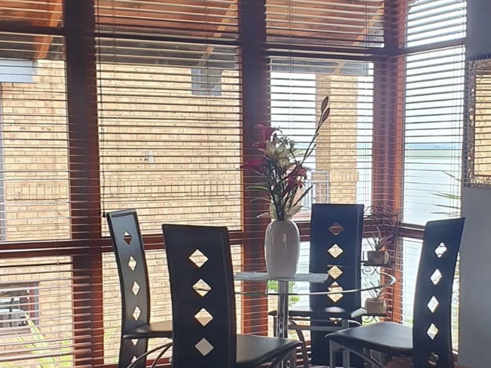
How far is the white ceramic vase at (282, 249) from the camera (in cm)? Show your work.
Opposite edges: (281, 220), (281, 278)
True span ≈ 28.2 cm
Span in the image = 278 − 220 = 58 px
Focal length ≈ 890 px
Depth = focal length × true span / span in the image = 890 × 28.2 / 58 = 432.7 cm
